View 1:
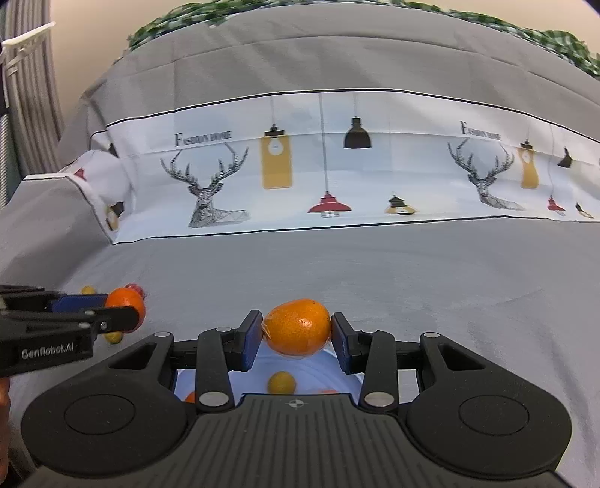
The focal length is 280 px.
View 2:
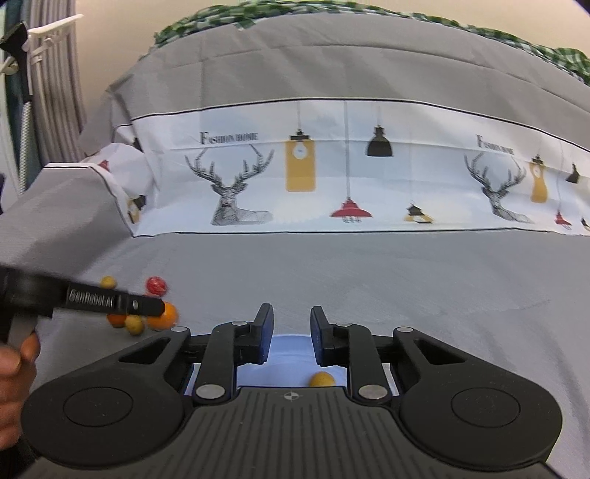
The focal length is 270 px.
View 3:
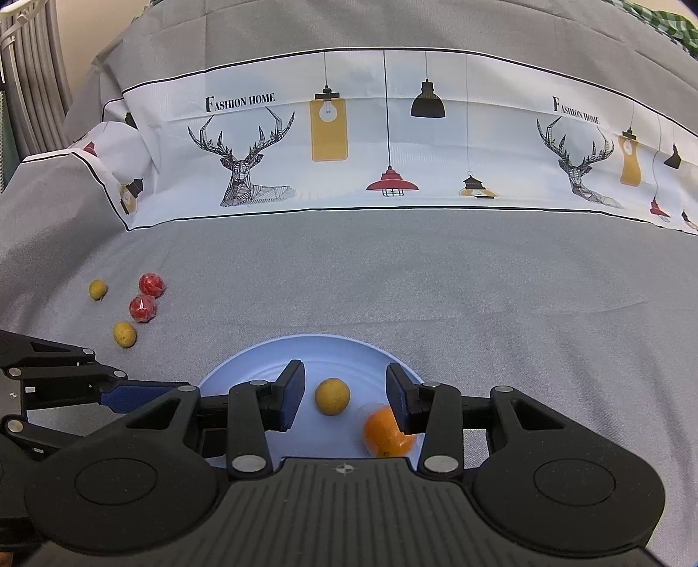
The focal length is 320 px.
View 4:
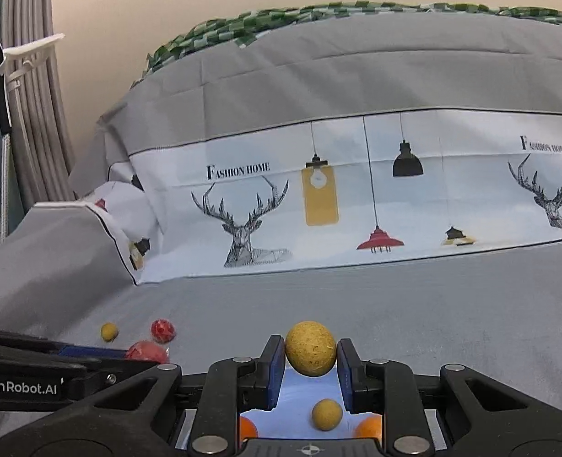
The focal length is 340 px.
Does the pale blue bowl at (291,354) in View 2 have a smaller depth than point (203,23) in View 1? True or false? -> True
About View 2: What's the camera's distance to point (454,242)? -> 43.4 centimetres
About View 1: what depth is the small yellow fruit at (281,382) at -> 24.0 centimetres
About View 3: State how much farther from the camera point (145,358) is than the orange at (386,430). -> 8.2 centimetres
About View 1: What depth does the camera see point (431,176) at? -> 53.7 centimetres
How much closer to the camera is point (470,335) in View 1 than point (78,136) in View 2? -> 46.4 centimetres
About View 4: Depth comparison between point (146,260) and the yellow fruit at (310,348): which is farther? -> Point (146,260)
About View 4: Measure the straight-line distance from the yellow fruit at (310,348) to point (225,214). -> 55.8 centimetres
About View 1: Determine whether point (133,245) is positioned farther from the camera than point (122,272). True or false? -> True
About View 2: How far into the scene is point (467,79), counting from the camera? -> 43.9 centimetres
